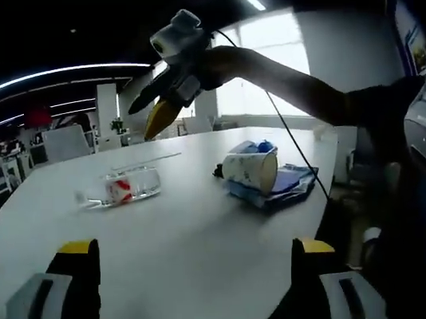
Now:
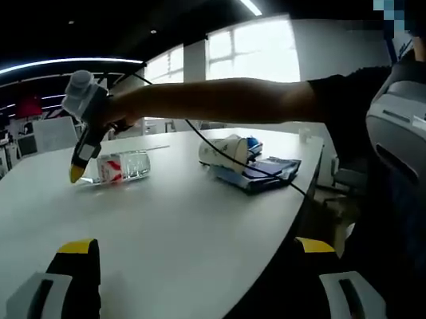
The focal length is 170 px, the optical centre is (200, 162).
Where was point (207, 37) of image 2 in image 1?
[212, 36]
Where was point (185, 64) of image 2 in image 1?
hidden
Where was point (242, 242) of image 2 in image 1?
[257, 275]
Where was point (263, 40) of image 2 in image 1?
[269, 35]
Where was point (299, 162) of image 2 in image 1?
[316, 169]
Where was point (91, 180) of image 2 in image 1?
[100, 201]
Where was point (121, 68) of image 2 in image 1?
[129, 72]
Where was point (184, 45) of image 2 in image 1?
hidden
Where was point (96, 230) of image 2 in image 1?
[106, 261]
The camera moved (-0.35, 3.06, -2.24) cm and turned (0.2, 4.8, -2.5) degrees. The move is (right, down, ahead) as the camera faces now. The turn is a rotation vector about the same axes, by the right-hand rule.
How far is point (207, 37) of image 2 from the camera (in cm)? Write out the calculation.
Match in image 1: (212, 36)
Lens distortion: too large to triangulate
Estimated depth ≈ 283.1 cm
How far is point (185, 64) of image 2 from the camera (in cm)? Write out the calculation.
Match in image 1: hidden, so can't triangulate
Estimated depth ≈ 334.0 cm
